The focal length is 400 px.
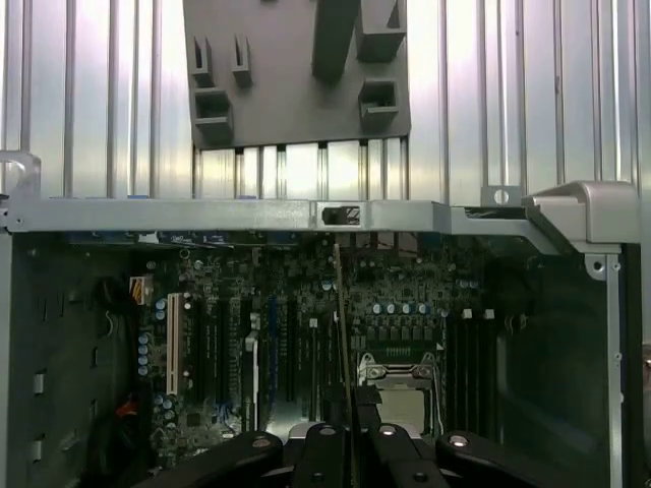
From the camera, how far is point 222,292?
14.14 inches

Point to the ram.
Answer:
(343, 325)

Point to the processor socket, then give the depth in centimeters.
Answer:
(399, 390), 35.7 centimeters

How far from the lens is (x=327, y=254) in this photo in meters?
0.36

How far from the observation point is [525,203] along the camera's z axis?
0.24 meters

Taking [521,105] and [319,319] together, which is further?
[521,105]

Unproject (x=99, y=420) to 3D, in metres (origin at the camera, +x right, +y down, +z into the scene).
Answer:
(-0.167, 0.127, 0.294)

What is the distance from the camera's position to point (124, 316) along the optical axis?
342 millimetres

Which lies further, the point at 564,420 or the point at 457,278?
the point at 457,278

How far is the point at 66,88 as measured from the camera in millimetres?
376

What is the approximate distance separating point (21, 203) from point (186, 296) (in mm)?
159

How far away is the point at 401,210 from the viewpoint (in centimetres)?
21.7

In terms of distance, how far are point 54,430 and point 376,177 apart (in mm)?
317

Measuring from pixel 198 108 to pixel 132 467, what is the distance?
0.29 m

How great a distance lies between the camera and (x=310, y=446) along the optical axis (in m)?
0.11

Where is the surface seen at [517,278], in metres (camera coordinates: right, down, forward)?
(0.160, 0.024, 0.334)

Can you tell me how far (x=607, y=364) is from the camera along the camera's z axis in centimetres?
22.2

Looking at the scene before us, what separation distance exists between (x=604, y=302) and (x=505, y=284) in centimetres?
13.1

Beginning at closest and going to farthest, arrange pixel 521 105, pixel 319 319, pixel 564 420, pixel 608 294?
pixel 608 294 < pixel 564 420 < pixel 319 319 < pixel 521 105
